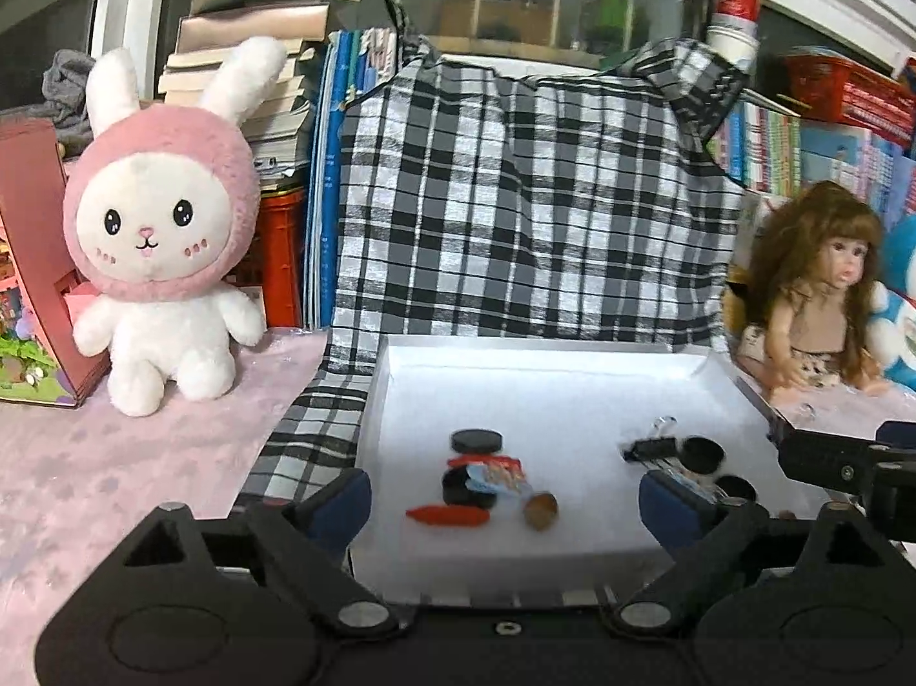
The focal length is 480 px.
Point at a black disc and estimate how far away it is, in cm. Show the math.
Position in the image: (477, 440)
Edge pixels: (450, 441), (502, 441)
Size in the image = 502 - 450 = 52 px
Real size ≈ 3.5 cm
Distance = focal length · real size / size in the image = 480 · 3.5 / 52 = 32.3 cm
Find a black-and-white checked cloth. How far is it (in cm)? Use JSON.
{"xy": [530, 210], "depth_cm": 42.7}
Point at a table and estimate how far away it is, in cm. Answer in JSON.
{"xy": [124, 469], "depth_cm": 24.7}
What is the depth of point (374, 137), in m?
0.37
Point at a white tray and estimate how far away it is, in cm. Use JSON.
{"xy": [718, 371], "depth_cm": 42.3}
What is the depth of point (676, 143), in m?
0.43
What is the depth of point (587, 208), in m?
0.43
